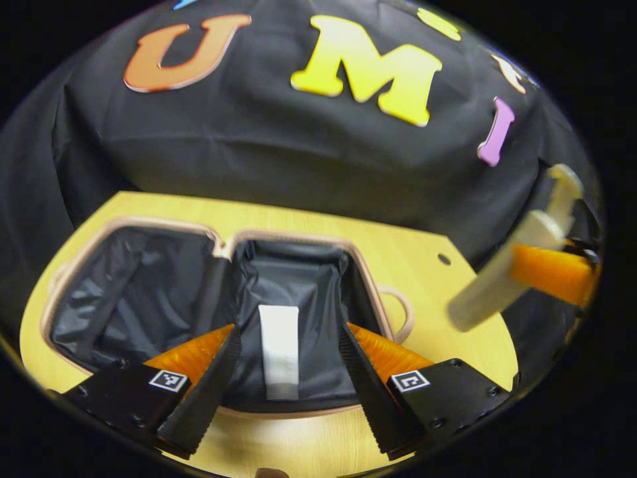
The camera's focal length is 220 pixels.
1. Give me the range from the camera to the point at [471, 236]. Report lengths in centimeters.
Looks like 69.2 centimeters.
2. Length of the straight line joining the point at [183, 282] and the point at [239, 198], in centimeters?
Roughly 30.7 centimeters.
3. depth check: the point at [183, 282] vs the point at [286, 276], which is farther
I think the point at [286, 276].
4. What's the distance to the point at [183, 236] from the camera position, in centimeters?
It's about 29.2 centimeters away.
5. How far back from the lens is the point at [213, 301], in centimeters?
21.4 centimeters or so.
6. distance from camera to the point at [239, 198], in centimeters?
It's about 48.1 centimeters away.
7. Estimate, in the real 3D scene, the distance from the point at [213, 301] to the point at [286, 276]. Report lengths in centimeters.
My estimate is 14.4 centimeters.
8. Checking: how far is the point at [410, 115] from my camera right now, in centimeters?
Approximately 38.5 centimeters.
